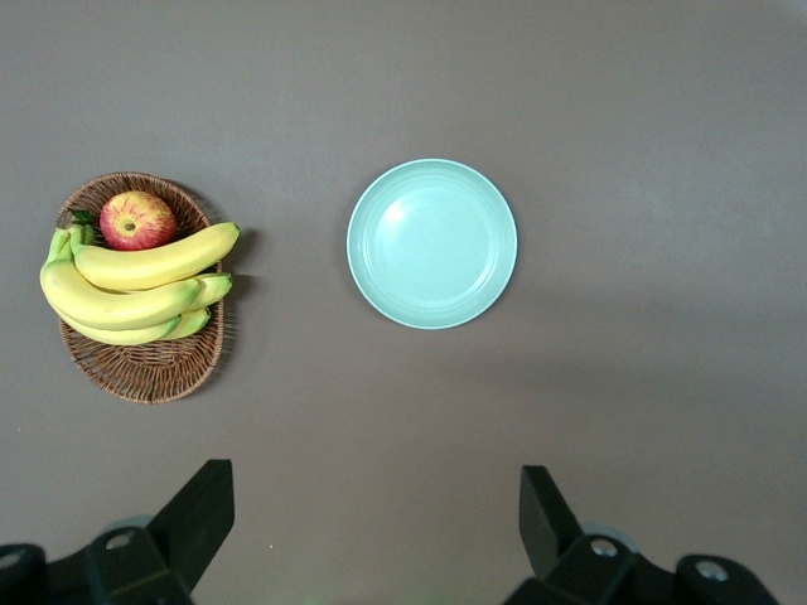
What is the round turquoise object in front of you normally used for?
It's normally used for serving or holding food.

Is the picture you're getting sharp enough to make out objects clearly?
Yes, the image is reasonably sharp and the objects are easy to make out.

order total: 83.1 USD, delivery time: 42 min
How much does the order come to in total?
83.1 USD

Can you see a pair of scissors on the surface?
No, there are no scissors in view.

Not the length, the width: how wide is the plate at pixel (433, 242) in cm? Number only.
19.9

